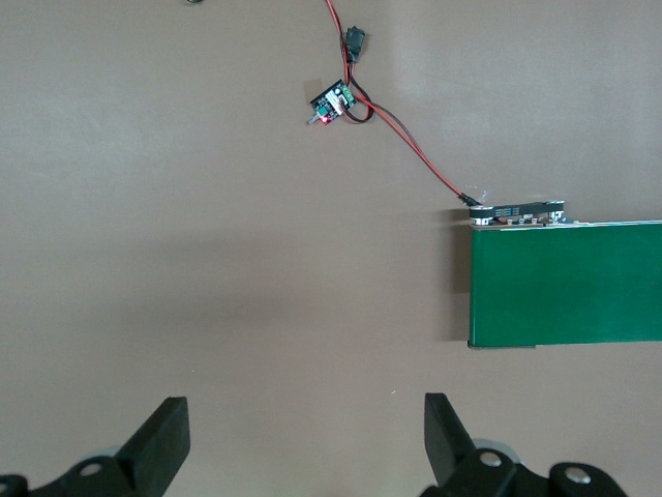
- the small circuit board seen at 336,101 depth (inches): 19.9
- the long dark green conveyor belt seen at 569,285 observed depth (inches): 18.9
- camera depth of the point at 511,287 (inches): 19.1
